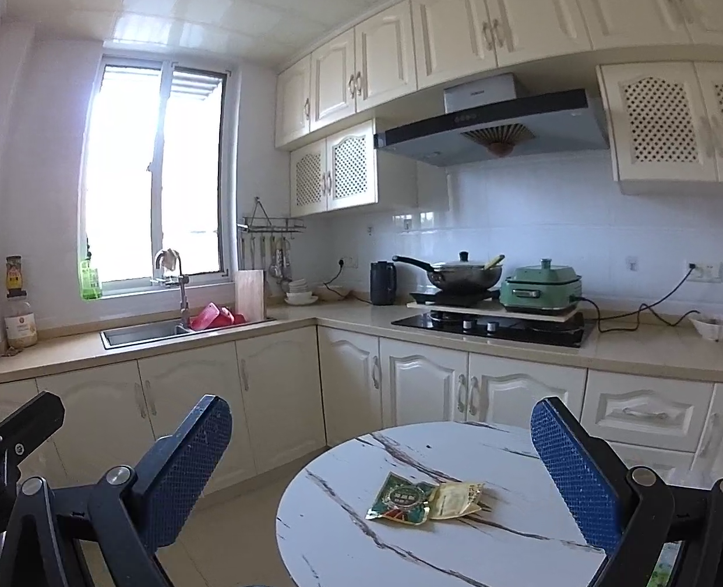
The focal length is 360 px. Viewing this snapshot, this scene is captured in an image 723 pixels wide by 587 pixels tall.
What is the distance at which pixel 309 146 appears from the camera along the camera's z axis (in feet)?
6.950

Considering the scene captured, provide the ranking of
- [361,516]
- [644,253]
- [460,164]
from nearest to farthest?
1. [361,516]
2. [644,253]
3. [460,164]

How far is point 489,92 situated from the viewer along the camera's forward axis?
116.6 cm

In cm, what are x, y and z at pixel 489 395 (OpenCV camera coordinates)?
(42.3, 34.0, 112.1)

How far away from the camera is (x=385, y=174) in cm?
178.7

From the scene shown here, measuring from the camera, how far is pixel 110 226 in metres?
1.617

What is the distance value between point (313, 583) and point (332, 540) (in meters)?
0.086

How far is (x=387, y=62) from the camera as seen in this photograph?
1461 millimetres

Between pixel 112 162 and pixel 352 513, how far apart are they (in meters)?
2.078

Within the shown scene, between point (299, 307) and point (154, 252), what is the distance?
35.48 inches

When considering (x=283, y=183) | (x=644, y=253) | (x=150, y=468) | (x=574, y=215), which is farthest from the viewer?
(x=283, y=183)

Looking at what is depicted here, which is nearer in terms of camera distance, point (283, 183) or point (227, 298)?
point (227, 298)

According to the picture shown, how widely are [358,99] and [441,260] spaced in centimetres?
94.3

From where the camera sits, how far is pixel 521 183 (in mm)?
1527

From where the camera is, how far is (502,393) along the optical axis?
1.085 metres

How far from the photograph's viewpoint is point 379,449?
2.219ft

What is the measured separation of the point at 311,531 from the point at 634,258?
1.508m

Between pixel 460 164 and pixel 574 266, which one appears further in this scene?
pixel 460 164

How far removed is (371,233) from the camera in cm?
222.5

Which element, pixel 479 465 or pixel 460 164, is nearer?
pixel 479 465

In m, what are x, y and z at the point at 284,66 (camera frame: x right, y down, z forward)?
(-0.540, -1.544, 2.079)

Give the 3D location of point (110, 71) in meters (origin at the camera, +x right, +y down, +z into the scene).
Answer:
(-1.532, -1.332, 1.468)

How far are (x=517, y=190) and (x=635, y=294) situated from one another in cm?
73.0
